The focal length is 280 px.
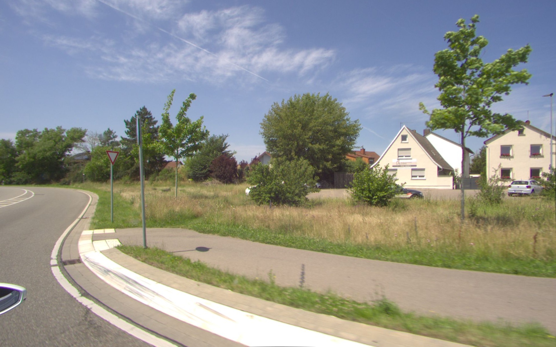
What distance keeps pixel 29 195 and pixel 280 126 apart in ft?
86.7

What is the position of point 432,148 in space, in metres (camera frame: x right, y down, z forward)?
(24.39, -4.63, 44.98)

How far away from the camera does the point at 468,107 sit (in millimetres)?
8006

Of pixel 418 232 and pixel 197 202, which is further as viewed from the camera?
pixel 197 202

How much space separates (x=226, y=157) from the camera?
45.0m

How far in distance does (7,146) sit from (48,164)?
10.3 meters

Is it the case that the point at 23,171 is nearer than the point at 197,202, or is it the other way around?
the point at 197,202

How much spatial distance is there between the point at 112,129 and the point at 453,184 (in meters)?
65.8

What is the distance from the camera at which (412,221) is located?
26.2 ft

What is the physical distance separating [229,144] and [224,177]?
9.74m

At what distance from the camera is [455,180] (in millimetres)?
40539

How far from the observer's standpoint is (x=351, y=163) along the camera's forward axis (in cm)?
5523

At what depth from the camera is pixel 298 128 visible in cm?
3689

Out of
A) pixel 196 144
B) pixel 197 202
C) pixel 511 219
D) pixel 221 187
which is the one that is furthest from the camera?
pixel 221 187

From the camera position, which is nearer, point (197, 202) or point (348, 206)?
point (348, 206)

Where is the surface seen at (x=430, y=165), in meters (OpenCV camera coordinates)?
(19.82, -1.67, 37.13)

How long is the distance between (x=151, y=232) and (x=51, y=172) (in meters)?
62.9

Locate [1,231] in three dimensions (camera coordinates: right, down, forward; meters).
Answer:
(-8.87, 1.61, 9.10)

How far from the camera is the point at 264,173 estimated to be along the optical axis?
1471 centimetres

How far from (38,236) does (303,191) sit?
10.3m

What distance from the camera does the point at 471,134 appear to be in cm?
800

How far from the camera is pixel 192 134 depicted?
18.3 metres

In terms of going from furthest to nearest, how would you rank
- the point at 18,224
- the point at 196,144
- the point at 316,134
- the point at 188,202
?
the point at 316,134, the point at 196,144, the point at 188,202, the point at 18,224
